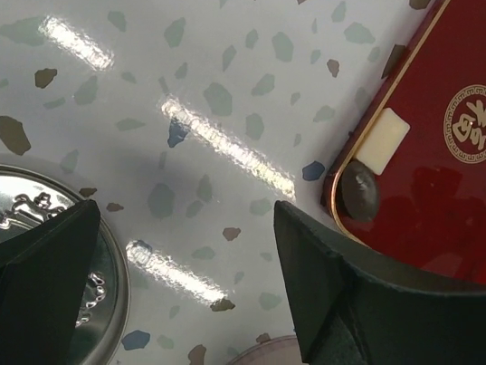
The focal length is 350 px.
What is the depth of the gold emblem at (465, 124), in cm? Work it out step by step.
True size: about 5.2 cm
Endpoints: (465, 88), (465, 162)
Size in the image = 162 - 88 = 74 px
Distance = focal length * true size / size in the image = 350 * 5.2 / 74 = 24.6 cm
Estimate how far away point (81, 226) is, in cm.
12.8
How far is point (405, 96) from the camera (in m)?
0.230
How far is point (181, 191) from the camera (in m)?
0.201
